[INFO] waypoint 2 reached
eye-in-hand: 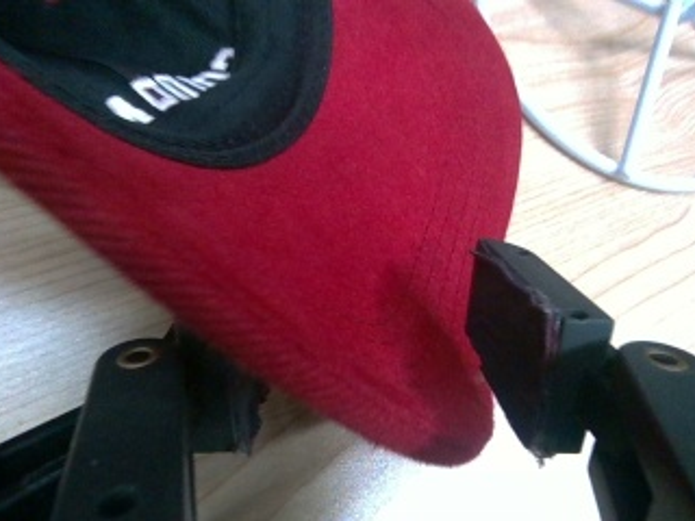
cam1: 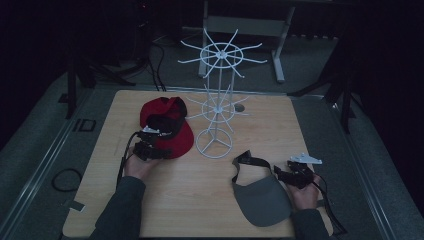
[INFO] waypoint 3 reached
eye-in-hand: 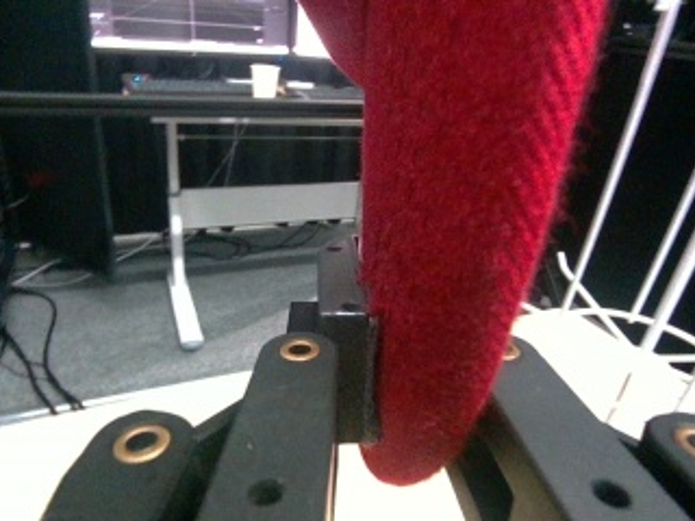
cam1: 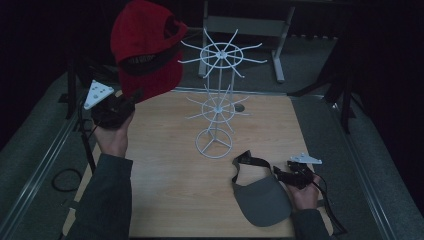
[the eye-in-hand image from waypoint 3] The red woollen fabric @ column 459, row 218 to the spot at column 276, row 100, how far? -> 104.4 cm.
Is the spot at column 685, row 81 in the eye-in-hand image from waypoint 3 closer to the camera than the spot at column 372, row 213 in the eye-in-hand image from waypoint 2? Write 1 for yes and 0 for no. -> 0
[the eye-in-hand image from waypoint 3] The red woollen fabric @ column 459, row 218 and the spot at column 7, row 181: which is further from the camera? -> The spot at column 7, row 181.
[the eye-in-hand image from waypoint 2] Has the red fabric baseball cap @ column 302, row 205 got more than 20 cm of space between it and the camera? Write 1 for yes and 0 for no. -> 0
